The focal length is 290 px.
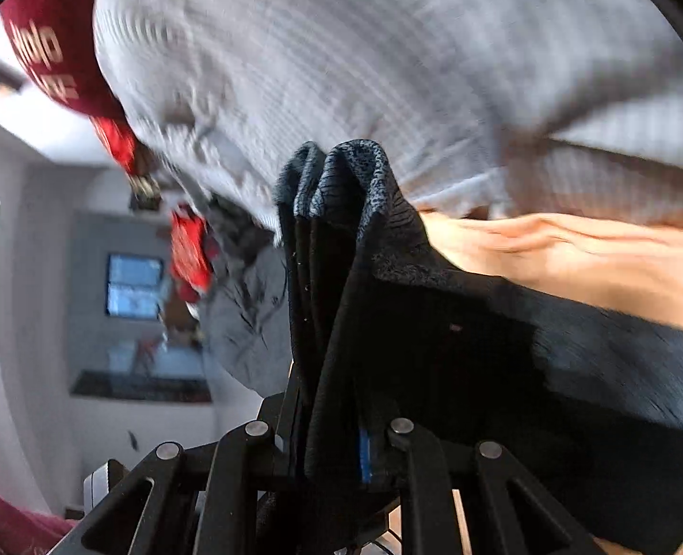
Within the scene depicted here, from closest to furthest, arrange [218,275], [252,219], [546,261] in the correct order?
1. [546,261]
2. [252,219]
3. [218,275]

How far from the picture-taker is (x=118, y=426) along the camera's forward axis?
7.409 feet

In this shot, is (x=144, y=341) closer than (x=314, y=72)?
No

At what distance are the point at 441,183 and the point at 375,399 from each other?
0.832ft

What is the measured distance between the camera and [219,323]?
0.98 meters

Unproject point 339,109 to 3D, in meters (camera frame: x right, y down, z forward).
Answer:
(0.000, -0.161, 0.251)

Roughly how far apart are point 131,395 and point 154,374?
399 mm

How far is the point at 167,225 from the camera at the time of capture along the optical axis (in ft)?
10.60

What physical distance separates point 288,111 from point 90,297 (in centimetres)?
371.5

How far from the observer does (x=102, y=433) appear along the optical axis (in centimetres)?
211.0

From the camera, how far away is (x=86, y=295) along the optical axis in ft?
8.33

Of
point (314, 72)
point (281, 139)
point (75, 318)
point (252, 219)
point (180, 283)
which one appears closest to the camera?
point (314, 72)

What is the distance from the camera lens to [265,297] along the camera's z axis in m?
0.82

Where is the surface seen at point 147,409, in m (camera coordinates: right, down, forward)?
(-2.156, 1.436, 2.543)

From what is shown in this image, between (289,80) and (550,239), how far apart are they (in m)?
0.30

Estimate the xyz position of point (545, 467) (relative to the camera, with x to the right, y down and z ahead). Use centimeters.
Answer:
(16.6, 14.6, 15.6)

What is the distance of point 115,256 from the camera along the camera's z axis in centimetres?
282.8

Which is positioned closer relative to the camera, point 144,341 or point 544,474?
point 544,474

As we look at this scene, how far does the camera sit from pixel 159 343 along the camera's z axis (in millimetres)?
2991

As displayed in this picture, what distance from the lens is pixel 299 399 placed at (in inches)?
3.41

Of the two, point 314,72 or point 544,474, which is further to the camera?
point 314,72

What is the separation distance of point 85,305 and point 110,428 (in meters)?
1.46

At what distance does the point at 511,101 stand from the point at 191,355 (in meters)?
3.69
